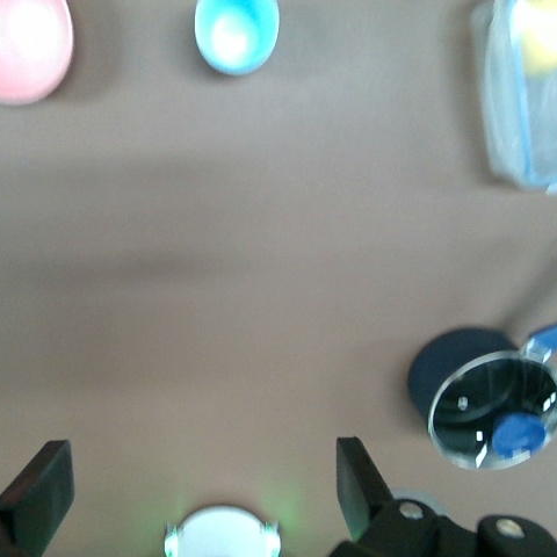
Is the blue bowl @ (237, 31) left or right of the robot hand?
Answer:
Right, as far as I can tell.
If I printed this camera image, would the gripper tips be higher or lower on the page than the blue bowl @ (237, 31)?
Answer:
The gripper tips are lower in the camera image.
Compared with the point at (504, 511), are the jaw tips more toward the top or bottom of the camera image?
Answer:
The jaw tips are nearer the top of the camera image than the point at (504, 511).
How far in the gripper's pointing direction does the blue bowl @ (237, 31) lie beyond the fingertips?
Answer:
34.5 cm ahead.
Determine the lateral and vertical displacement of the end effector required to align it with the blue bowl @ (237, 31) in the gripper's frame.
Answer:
Move the gripper 1.5 cm right and 28.6 cm up.
